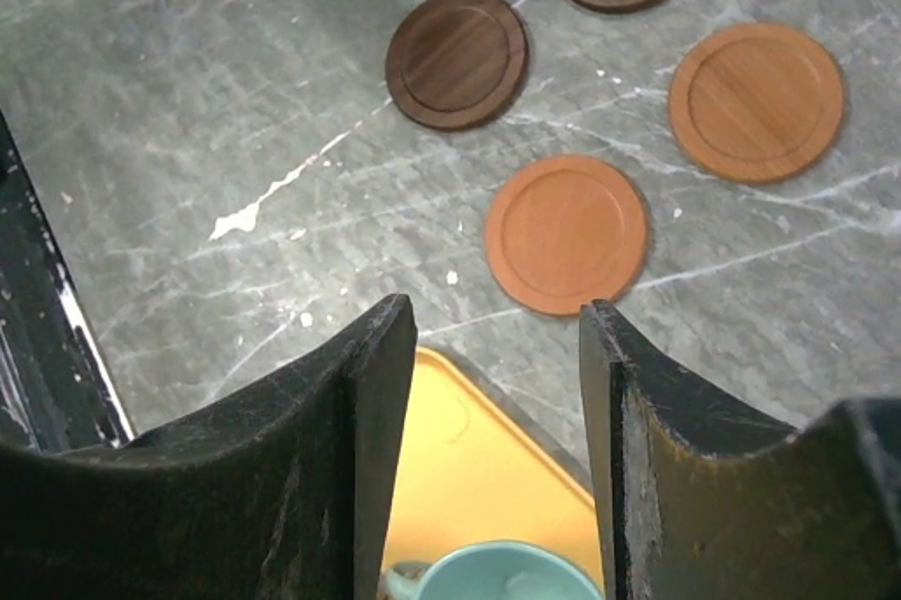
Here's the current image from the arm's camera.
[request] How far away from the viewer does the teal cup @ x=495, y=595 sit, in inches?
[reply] Roughly 13.5 in
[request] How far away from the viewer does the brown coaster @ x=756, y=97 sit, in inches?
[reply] Roughly 14.4 in
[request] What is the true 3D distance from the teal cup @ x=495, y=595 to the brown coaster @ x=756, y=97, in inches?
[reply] Roughly 11.4 in
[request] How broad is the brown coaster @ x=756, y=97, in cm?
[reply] Roughly 8.9 cm
